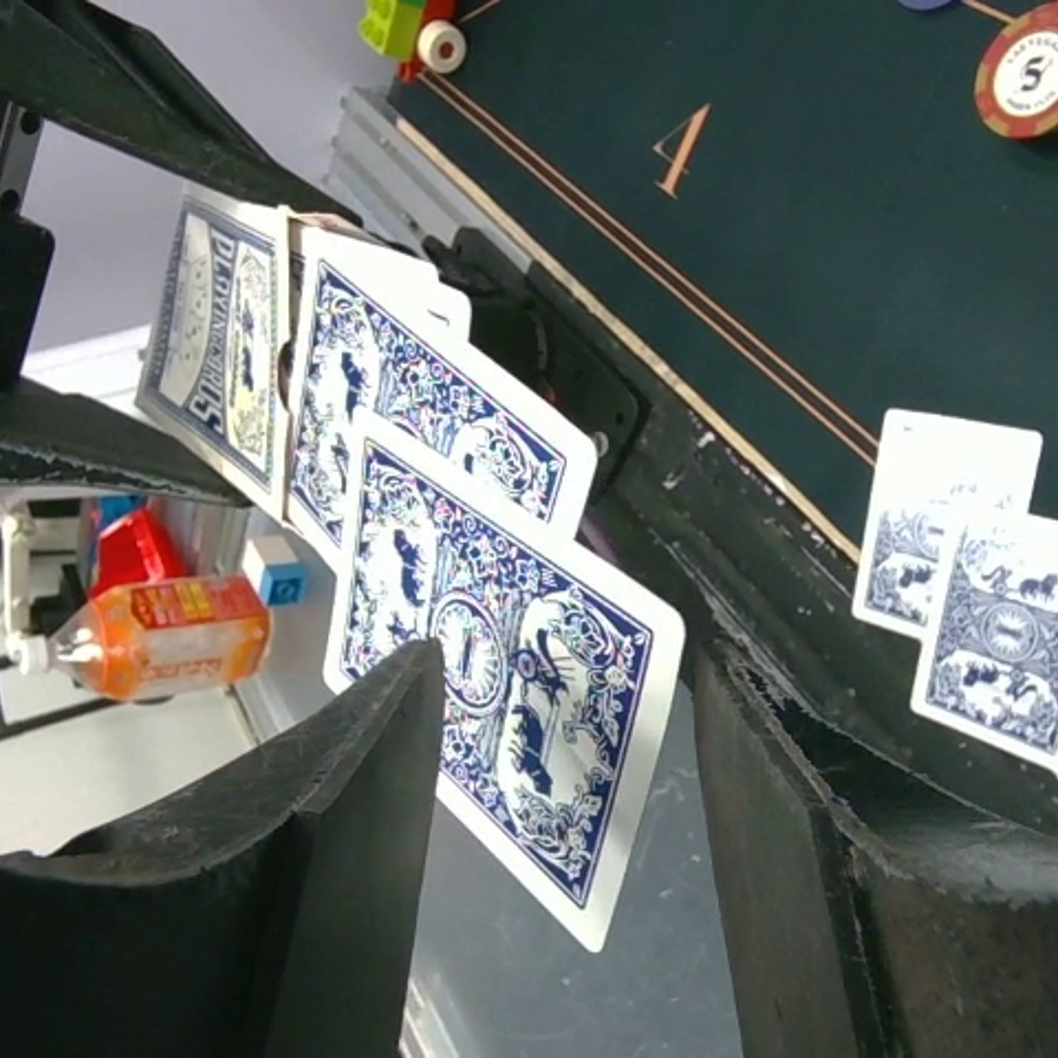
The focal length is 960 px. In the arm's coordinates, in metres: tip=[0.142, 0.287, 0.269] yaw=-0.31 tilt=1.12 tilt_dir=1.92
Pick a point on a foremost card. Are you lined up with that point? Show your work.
Foremost card: at (501, 629)
Spot straight below the gripper: (558, 711)
Error right in the image ≈ -0.012 m
Error up in the image ≈ 0.012 m
Image right, in the arm's axes = (cos(yaw), sin(yaw)) = (cos(-0.31), sin(-0.31)) = (0.952, -0.305)
Image up, in the arm's axes = (-sin(yaw), cos(yaw)) = (0.305, 0.952)
Move = error right * image right + error up * image up = -0.012 * (0.952, -0.305) + 0.012 * (0.305, 0.952) = (-0.008, 0.015) m
Goal = tip + move = (0.142, 0.287) + (-0.008, 0.015) = (0.134, 0.302) m
Length of the move = sqrt((-0.008)^2 + 0.015^2) = 0.017 m
Lined up (within 0.02 m)? 0.017 < 0.02, so yes
